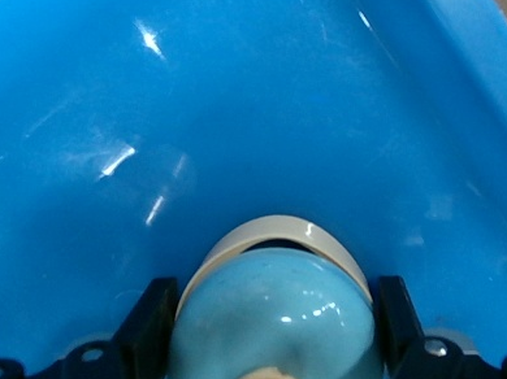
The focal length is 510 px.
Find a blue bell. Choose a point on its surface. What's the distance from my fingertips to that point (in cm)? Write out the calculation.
Where the fingertips would meet: pixel (276, 297), depth ≈ 16.4 cm
Blue bell: pixel (276, 314), depth ≈ 12.1 cm
Forward = object depth − fingertip depth = 12.1 − 16.4 = -4.3 cm
Right of the fingertips ≈ 0.3 cm
Down from the fingertips ≈ -1.2 cm
Total distance = √(forward² + right² + down²) = √((-4.3)² + 0.3² + (-1.2)²) = 4.5 cm
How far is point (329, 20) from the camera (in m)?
0.151
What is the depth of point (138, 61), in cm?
15.4
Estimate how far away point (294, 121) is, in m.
0.153
